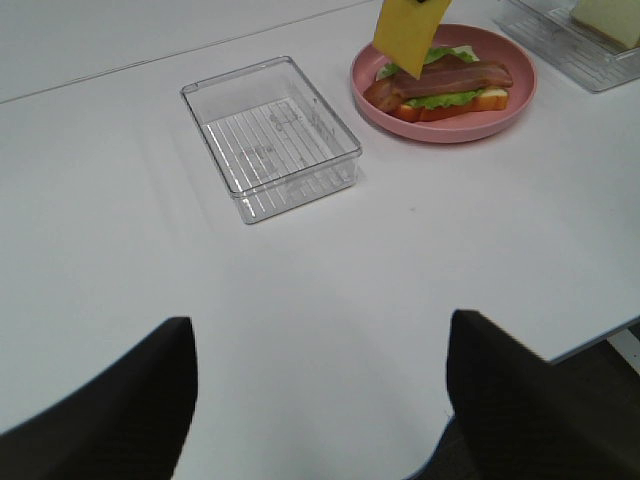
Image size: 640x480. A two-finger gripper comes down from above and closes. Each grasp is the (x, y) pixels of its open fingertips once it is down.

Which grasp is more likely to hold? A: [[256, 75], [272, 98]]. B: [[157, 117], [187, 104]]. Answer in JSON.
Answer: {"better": "A", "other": "finger_hits_object"}

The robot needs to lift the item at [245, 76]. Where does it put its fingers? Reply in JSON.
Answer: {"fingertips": [[201, 170], [226, 155]]}

